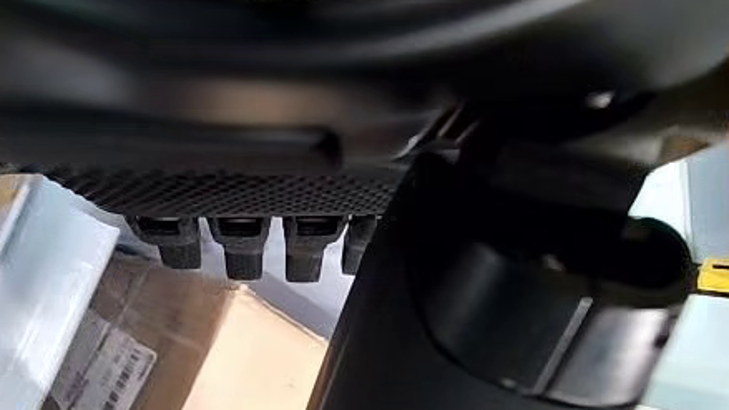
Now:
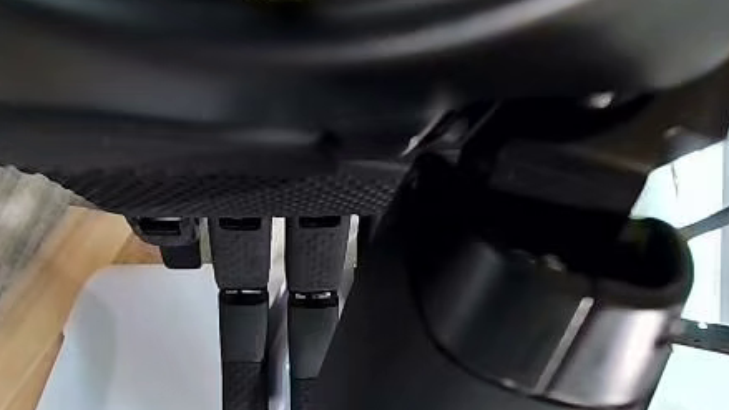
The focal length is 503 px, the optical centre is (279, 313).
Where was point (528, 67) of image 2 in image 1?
on the gripper
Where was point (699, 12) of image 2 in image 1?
on the gripper
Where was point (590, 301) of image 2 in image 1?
on the gripper
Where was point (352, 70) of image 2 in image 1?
on the gripper
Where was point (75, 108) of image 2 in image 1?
on the gripper
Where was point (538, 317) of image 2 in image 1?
on the gripper
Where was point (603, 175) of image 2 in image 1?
on the gripper
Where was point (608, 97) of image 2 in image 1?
on the gripper
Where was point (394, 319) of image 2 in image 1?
on the gripper
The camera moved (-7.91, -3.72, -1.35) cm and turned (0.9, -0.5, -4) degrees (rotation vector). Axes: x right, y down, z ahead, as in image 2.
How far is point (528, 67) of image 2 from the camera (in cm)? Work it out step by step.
In image 1: it moves with the camera, so can't triangulate
Depth by eye ≈ 4.7 cm
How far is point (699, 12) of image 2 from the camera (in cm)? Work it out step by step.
In image 1: it moves with the camera, so can't triangulate
Depth by eye ≈ 4.2 cm
